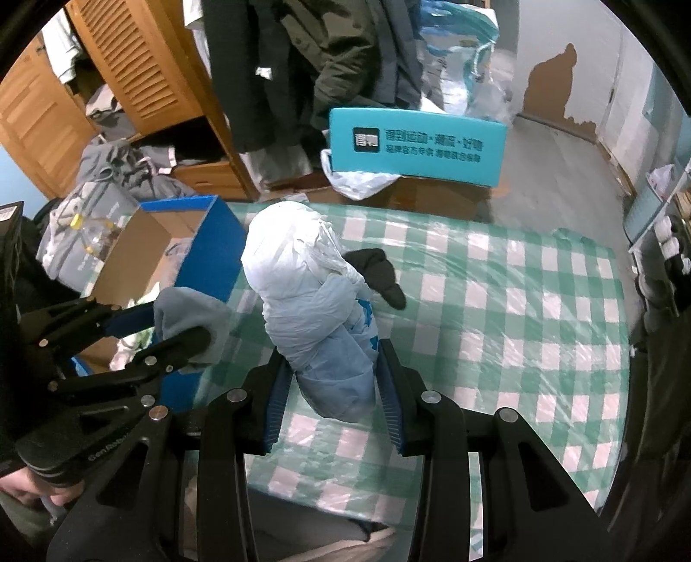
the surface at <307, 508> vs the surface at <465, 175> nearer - the surface at <307, 508>
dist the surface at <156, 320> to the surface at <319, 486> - 0.24 m
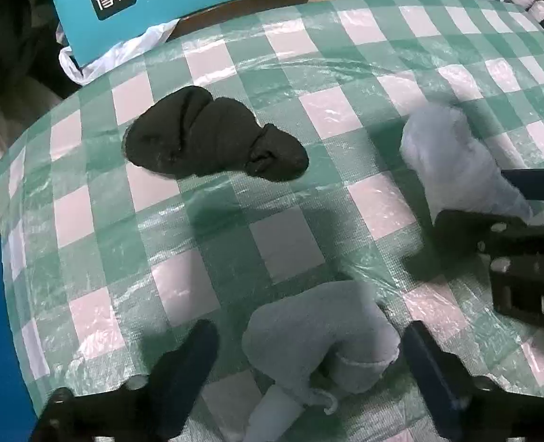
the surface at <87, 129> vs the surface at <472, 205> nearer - the surface at <472, 205>
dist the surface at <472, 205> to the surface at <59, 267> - 0.23 m
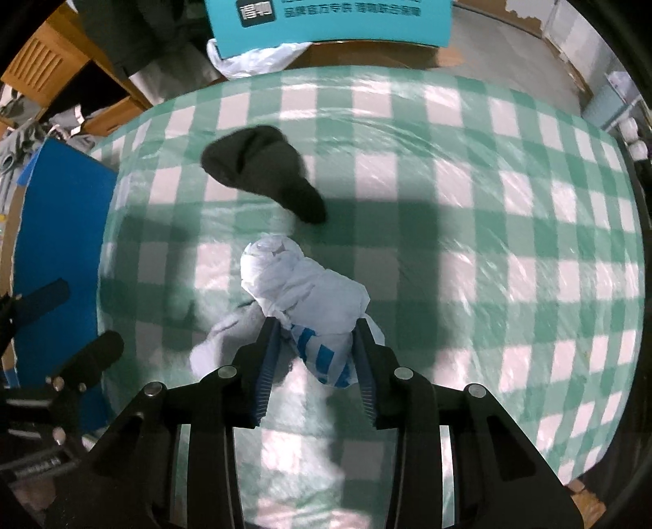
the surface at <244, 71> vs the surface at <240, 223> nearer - the surface at <240, 223>
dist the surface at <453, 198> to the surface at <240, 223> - 0.16 m
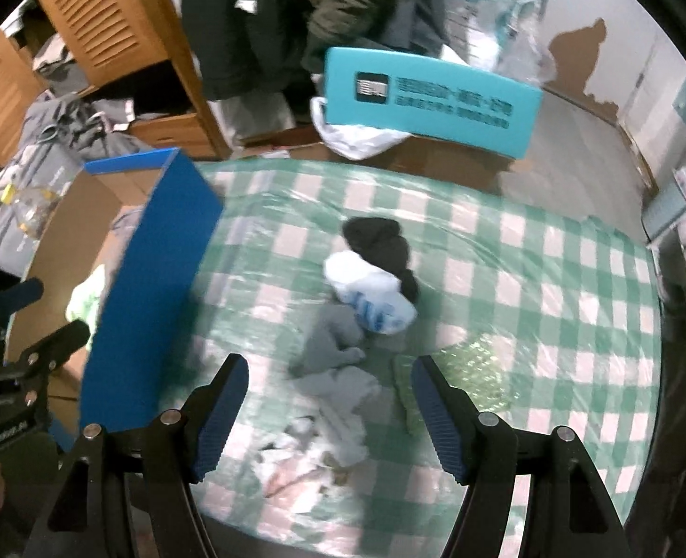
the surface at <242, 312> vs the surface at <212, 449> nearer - the surface at <212, 449>
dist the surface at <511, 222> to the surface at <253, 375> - 0.32 m
